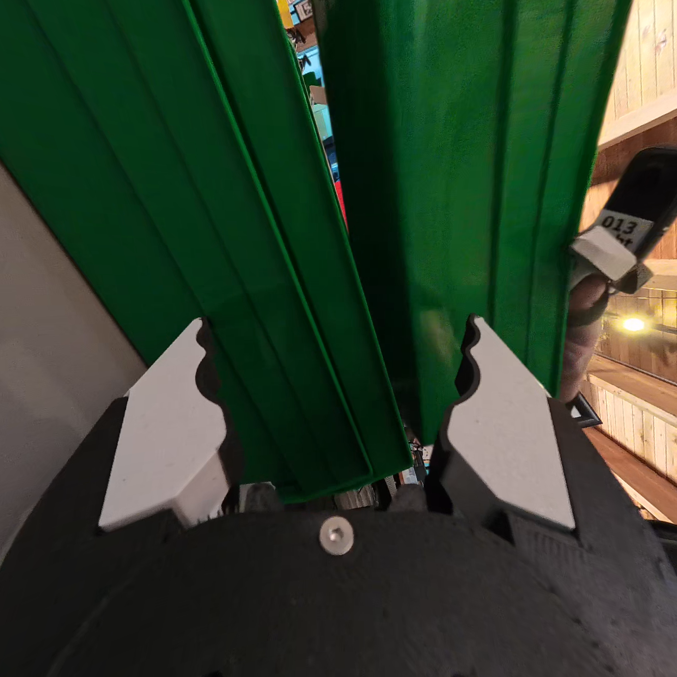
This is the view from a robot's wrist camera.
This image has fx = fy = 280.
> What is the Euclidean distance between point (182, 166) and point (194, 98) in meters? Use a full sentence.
The distance of point (182, 166) from point (194, 98) is about 0.023 metres.
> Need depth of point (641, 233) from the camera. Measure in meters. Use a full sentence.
Relative to the camera, point (641, 233) sits at a depth of 0.222 metres.
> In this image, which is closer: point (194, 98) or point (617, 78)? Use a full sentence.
Between point (194, 98) and point (617, 78), the one that comes first in depth is point (194, 98).
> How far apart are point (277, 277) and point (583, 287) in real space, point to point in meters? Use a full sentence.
The estimated distance from point (583, 287) to point (277, 277) is 0.186 metres.
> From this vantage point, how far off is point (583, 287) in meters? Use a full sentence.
The distance from the camera to point (583, 287) is 0.176 metres.
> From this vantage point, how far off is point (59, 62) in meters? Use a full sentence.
The camera is separated from point (59, 62) by 0.100 metres.
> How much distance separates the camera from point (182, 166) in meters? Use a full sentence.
The distance from the camera to point (182, 166) comes out to 0.112 metres.
